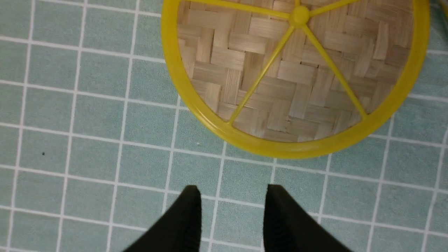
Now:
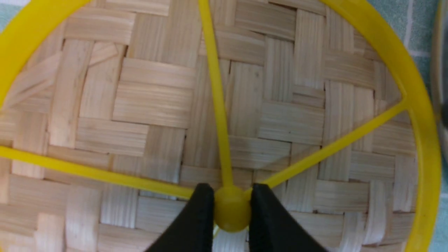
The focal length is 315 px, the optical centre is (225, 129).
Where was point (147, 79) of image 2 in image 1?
out of view
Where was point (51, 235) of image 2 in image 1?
[208, 36]
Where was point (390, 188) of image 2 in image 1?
[392, 28]
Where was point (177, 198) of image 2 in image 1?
[270, 17]
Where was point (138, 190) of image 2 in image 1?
[251, 13]
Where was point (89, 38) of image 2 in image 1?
out of view
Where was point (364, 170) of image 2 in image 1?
[376, 14]
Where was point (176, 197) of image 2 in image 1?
[269, 17]
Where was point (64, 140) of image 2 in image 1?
out of view
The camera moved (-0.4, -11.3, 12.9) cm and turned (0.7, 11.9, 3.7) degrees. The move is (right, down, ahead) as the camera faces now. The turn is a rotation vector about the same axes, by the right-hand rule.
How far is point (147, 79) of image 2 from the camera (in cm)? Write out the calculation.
Same point in image 1: out of view, so can't triangulate
Estimated depth ≈ 12.5 cm
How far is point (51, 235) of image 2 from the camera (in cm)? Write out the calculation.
Same point in image 1: (208, 36)
Lens distortion: small
Corrected for the turn = (208, 36) rotated by (-0.7, -11.9, -3.7) degrees = (135, 40)
Shift in y = 40 − 235 = -195 px
Pixels from centre = 40 − 129 = -89 px
Depth = (focal length × move down − pixels from centre × move ahead) / shift = (315 × (-11.3) − (-89) × 12.9) / (-195) = (-3559.5 − (-1148.1)) / (-195) = -2411.4 / (-195) = 12.4 cm
